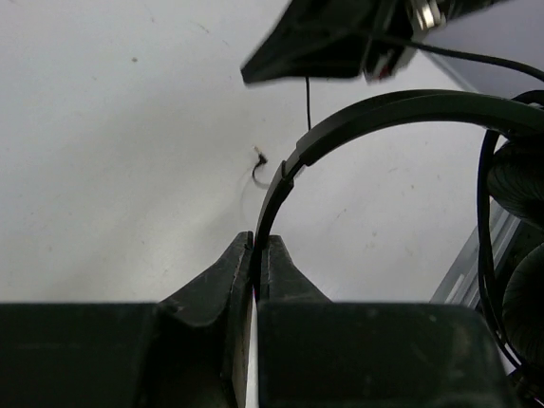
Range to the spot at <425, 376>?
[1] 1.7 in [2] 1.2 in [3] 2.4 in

[2] 1.2 in

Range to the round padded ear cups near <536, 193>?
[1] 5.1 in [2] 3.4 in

[1] 5.1 in

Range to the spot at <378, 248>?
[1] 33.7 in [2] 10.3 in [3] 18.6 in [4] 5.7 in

[3] 18.6 in

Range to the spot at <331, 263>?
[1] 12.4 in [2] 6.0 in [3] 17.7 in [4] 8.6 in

[3] 17.7 in

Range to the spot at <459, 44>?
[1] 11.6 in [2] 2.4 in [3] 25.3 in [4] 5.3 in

[3] 25.3 in

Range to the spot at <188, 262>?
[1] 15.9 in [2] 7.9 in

[1] 15.9 in

